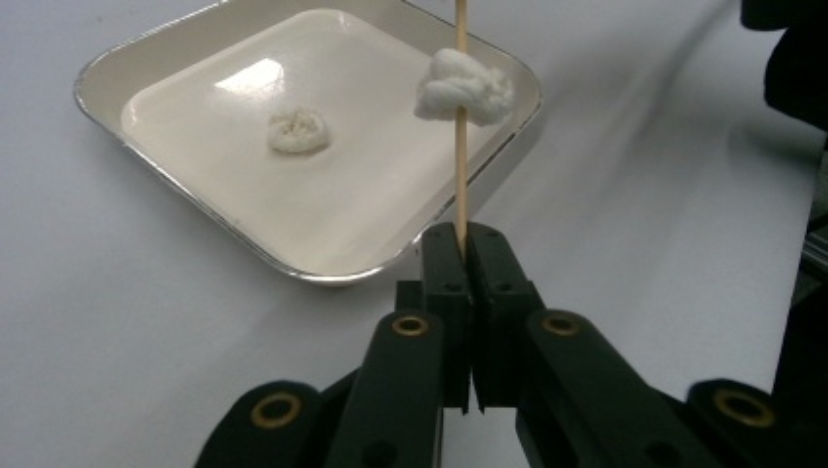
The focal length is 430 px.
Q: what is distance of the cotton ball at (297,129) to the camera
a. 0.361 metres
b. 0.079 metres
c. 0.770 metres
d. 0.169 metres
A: d. 0.169 metres
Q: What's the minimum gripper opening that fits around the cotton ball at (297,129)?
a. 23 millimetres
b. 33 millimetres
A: a. 23 millimetres
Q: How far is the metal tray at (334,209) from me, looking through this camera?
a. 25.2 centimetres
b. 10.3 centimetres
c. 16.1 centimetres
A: c. 16.1 centimetres
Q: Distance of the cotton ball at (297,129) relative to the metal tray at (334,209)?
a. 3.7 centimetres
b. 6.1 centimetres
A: a. 3.7 centimetres
